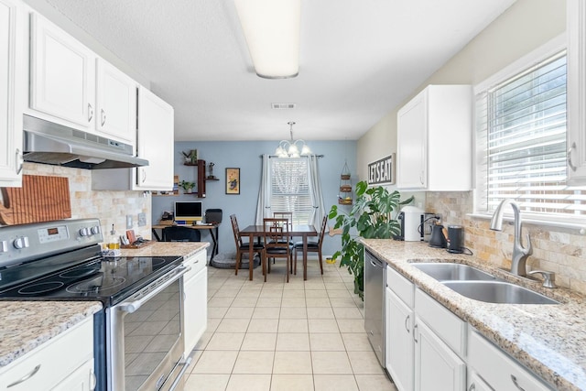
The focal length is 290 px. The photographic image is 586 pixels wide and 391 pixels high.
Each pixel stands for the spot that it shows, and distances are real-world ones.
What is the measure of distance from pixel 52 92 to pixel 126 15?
76cm

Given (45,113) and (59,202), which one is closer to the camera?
(45,113)

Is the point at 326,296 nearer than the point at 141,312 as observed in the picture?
No

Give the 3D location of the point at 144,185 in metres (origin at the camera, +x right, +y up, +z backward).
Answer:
(-1.15, 0.08, -2.24)

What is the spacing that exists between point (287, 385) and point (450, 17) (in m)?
2.65

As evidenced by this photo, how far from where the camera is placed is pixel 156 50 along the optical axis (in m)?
2.24

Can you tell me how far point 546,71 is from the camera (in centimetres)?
150

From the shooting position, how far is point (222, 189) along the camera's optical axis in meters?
5.91

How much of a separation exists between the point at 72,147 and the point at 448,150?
7.43 ft

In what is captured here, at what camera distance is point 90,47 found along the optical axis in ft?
6.79

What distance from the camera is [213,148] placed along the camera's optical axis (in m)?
5.91

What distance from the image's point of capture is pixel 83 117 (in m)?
1.61

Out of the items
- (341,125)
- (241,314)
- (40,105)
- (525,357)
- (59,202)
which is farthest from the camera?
(341,125)

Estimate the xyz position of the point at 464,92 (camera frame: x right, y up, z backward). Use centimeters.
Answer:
(123, 73, -208)

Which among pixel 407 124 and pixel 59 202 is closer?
pixel 59 202

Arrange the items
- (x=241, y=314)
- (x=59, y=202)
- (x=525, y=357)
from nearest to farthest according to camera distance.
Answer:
(x=525, y=357) < (x=59, y=202) < (x=241, y=314)

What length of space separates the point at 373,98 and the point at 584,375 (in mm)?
3080

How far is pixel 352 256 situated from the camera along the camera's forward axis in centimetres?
340

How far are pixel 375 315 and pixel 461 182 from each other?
120 cm

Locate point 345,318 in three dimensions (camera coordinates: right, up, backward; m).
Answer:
(0.56, -1.30, -3.07)

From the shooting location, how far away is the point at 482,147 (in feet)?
6.57

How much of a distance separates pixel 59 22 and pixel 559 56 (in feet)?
9.22

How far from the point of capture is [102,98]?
69.2 inches
